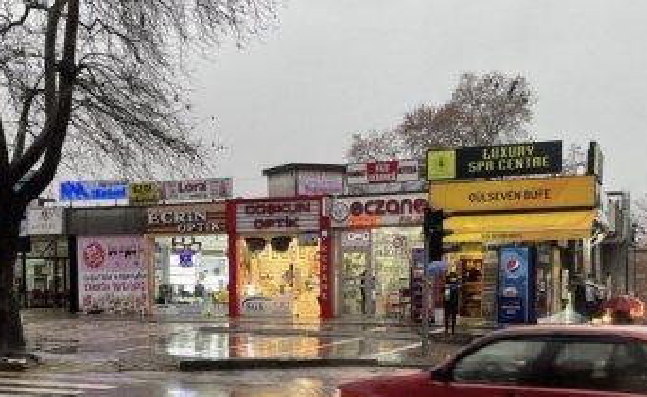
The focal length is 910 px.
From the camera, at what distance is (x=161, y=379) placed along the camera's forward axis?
16.3 meters

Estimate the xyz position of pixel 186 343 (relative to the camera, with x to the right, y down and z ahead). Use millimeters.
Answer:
(-3482, 3679, 22715)

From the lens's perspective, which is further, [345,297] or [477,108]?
[477,108]

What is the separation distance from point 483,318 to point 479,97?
31776 mm

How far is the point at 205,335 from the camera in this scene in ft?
82.5

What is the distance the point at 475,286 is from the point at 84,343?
489 inches

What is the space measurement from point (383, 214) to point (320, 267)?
9.31 ft

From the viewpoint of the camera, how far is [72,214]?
114 feet

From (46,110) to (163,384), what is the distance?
7.10m

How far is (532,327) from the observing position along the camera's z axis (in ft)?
25.7

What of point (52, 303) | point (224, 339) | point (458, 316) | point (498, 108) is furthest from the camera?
point (498, 108)

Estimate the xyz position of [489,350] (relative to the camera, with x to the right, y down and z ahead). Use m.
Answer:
(1.42, 1.31, 7.92)

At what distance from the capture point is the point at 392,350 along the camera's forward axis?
21.0 meters

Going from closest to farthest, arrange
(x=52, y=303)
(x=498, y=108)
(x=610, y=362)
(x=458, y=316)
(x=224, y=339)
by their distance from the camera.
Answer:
(x=610, y=362)
(x=224, y=339)
(x=458, y=316)
(x=52, y=303)
(x=498, y=108)

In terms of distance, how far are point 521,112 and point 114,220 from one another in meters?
31.0

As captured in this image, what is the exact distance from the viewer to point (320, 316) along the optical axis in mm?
30541

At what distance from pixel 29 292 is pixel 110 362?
19315mm

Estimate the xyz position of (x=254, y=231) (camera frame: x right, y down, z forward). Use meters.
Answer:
(-2.44, 1.17, 31.87)

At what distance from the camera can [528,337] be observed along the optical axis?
25.2 ft

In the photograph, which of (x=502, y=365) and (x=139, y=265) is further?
(x=139, y=265)

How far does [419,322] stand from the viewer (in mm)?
28038

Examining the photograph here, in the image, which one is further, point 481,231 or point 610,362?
point 481,231

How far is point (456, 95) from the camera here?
58822 millimetres
